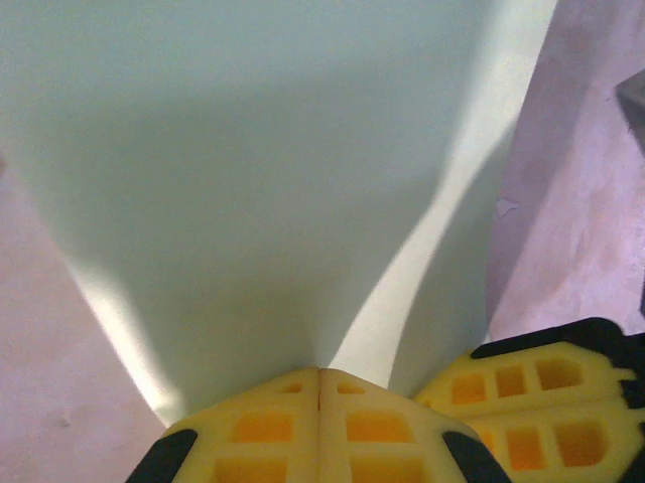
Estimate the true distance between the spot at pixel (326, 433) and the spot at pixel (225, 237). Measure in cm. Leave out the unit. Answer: 3.8
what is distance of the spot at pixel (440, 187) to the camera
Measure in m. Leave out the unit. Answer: 0.112
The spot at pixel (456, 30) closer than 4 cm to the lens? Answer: No.
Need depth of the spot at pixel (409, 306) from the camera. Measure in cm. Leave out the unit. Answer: 11.2
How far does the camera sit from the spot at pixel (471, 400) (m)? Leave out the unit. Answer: 0.115
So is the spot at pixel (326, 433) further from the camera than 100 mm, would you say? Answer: No.
